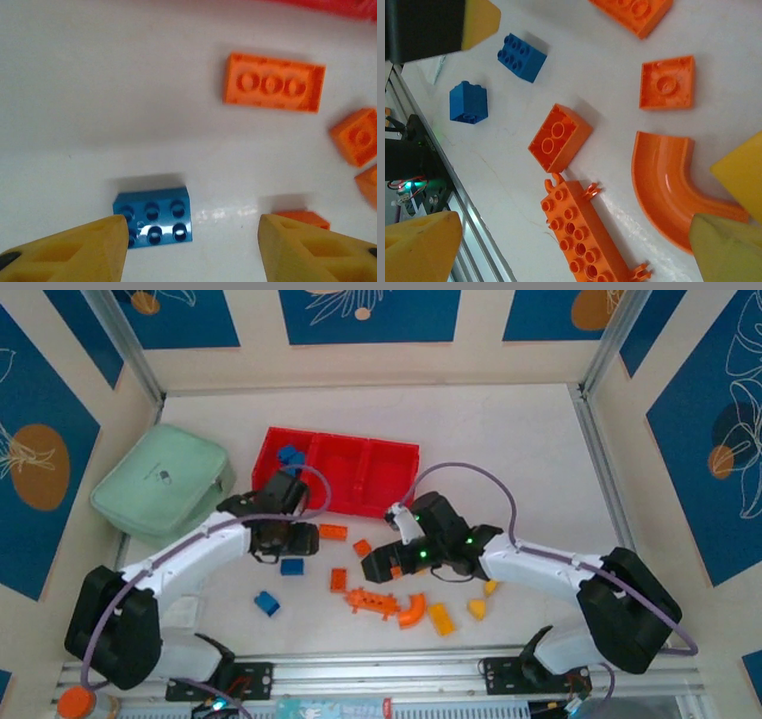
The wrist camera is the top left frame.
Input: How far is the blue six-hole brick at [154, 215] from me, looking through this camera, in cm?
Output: 14.5 centimetres
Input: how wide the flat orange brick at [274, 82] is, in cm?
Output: 3.1 centimetres
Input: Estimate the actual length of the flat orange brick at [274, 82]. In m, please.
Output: 0.065 metres
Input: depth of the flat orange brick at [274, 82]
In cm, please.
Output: 15.3 centimetres
